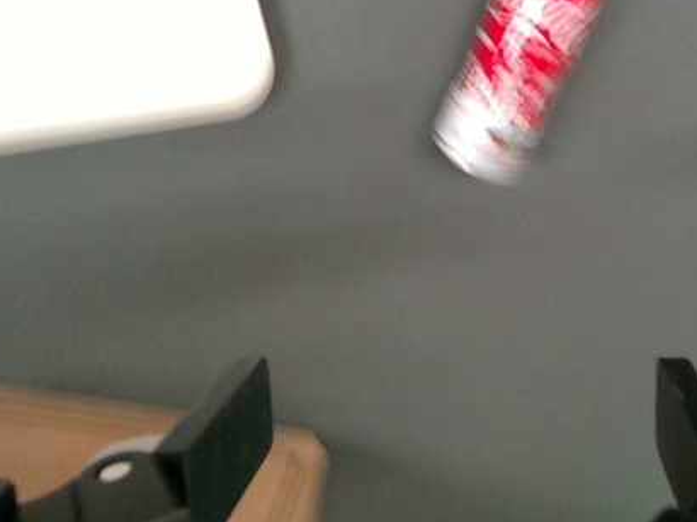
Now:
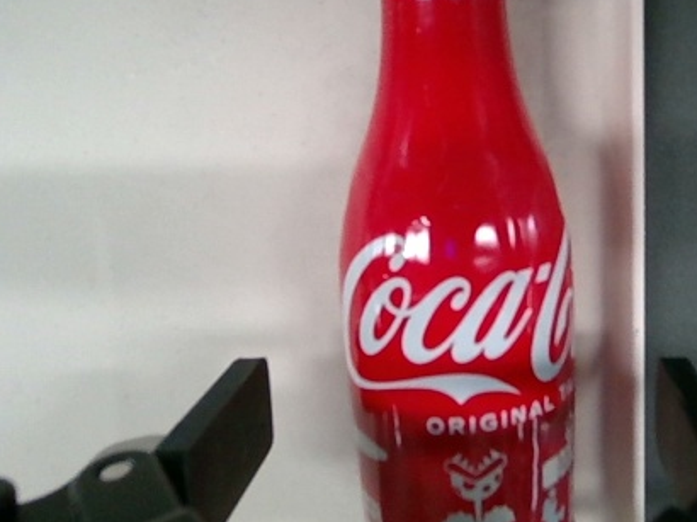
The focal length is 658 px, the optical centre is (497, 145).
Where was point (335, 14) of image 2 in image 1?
out of view
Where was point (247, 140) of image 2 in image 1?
out of view
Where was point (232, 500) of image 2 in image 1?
on the gripper
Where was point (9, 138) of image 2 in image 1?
out of view
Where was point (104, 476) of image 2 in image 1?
on the gripper
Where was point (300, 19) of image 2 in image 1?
out of view
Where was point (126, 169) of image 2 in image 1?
out of view
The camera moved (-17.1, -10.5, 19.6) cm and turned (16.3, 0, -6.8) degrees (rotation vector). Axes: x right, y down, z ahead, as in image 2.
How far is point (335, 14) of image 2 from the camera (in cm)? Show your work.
Match in image 1: out of view, so can't triangulate
Estimated depth ≈ 17.7 cm
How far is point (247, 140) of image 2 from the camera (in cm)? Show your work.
Match in image 1: out of view, so can't triangulate
Estimated depth ≈ 17.8 cm
